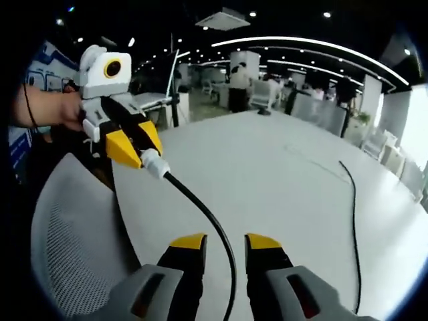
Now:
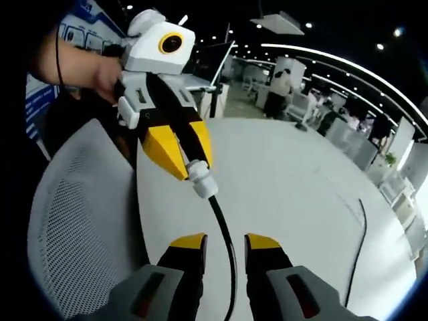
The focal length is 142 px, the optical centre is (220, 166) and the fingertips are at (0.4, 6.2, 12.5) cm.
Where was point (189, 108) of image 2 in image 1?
[137, 114]
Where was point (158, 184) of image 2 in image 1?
[137, 198]
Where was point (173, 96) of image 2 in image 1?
[123, 109]
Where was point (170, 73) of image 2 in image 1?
[119, 92]
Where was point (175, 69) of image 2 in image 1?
[122, 88]
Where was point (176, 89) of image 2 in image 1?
[126, 103]
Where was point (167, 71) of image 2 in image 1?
[116, 91]
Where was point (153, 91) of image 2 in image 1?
[107, 109]
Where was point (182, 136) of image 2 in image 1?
[134, 135]
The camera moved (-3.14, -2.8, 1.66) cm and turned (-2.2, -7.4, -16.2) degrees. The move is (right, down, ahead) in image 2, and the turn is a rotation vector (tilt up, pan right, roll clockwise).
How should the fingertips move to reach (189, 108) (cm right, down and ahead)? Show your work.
Same point in image 1: (137, 114)
Lens distortion: too large to triangulate
Depth ~ 13.8 cm
Right of the camera ~ -3.2 cm
Down from the camera ~ -6.1 cm
From the fingertips = (right, down, depth) - fingertips = (-3.2, -6.1, 13.8) - (0.4, 6.2, 12.5) = (-3.6, -12.3, 1.3) cm
Would the fingertips close on that exact spot? no
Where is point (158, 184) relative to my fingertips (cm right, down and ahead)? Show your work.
Same point in image 1: (137, 198)
Lens distortion: large, but it mostly cancels out here
Without the rotation = (137, 198) rotated by (2.2, 7.4, 16.2) degrees = (156, 170)
Shift in y = 170 - 184 = -14 px
Pixels from centre = 170 - 166 = 4 px
Depth = (focal length * move down - pixels from centre * move ahead) / shift = (142 * (-2.8) - 4 * 1.66) / (-14) = (-397.6 - 6.64) / (-14) = -404.24 / (-14) = 28.9 cm
Right of the camera ~ -13.5 cm
Down from the camera ~ 4.2 cm
From the fingertips = (right, down, depth) - fingertips = (-13.5, 4.2, 28.9) - (0.4, 6.2, 12.5) = (-13.9, -2.0, 16.4) cm
Would the fingertips close on that exact spot? no
